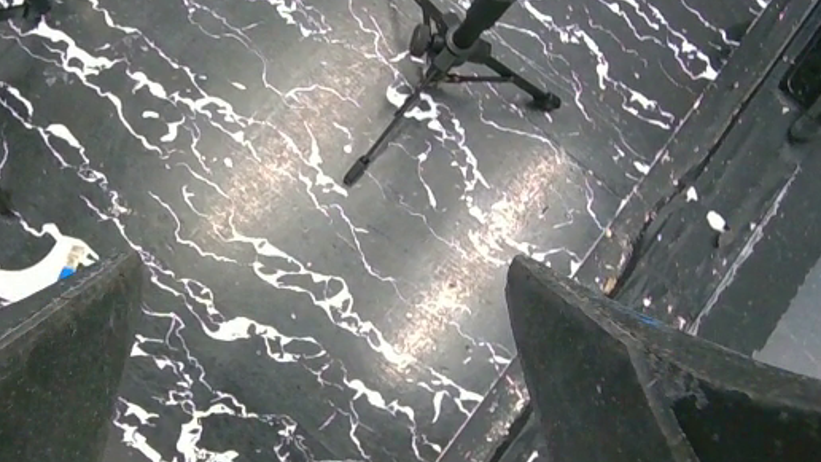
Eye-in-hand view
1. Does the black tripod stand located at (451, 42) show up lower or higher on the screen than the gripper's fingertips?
higher
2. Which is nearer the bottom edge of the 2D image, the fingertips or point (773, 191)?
the fingertips
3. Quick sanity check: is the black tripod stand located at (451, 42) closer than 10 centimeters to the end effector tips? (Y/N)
N
